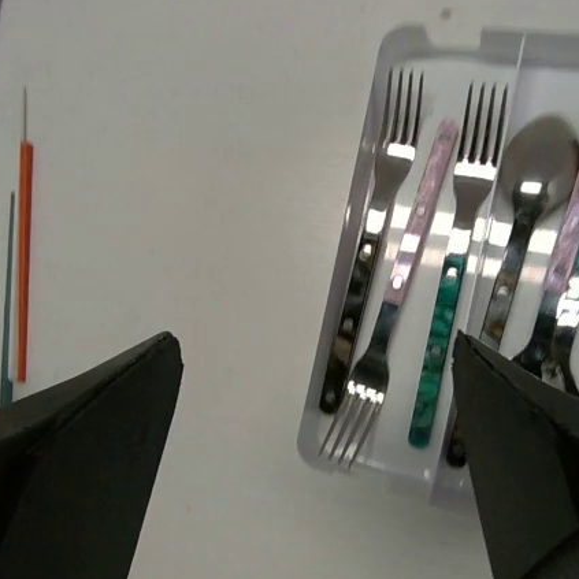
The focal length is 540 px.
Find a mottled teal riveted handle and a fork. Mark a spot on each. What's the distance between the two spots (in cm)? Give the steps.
Mottled teal riveted handle: at (455, 262), depth ≈ 31.7 cm
Fork: at (400, 127), depth ≈ 33.4 cm
Gap across the image ≈ 9.0 cm
Depth gap = 33.4 - 31.7 = 1.7 cm
Distance = √(gap across the image² + depth gap²) = √(9.0² + 1.7²) = 9.2 cm
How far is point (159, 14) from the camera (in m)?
0.399
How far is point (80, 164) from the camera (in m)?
0.410
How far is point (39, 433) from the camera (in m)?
0.079
